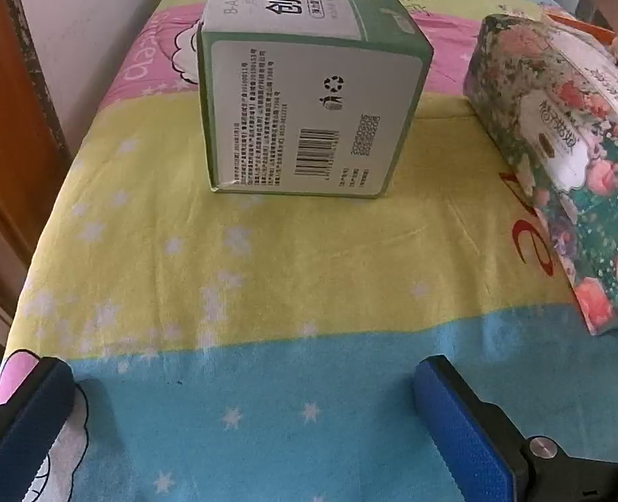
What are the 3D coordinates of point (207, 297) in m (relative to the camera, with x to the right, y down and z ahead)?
(-0.032, 0.015, 0.127)

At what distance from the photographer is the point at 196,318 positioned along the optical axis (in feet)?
0.40

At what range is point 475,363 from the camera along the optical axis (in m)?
0.12

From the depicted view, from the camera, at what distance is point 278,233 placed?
145mm

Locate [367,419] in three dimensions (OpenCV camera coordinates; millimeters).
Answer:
(18, 48, 112)

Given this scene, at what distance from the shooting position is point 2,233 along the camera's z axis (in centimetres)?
21.1

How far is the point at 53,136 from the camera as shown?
9.77 inches

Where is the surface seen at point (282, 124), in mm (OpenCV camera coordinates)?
(-8, -40, 125)

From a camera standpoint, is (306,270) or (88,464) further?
(306,270)

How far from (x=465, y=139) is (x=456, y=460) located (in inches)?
5.93

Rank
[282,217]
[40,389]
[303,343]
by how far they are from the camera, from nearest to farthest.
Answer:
[40,389] < [303,343] < [282,217]

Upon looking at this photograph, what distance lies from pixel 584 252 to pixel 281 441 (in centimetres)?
12.9

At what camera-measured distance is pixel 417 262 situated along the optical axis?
0.473 ft

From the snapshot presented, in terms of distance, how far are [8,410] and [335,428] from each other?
8.5 centimetres

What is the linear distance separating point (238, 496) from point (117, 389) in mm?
47

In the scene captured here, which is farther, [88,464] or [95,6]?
[95,6]

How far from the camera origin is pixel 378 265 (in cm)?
14.1

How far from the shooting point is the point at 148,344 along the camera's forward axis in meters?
0.12

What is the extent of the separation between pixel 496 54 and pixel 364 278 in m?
0.13

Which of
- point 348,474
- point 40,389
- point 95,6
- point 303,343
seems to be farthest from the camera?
point 95,6

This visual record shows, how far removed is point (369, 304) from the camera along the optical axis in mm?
133

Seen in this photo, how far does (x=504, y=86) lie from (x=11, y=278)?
1.120 feet

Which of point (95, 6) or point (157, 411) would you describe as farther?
point (95, 6)
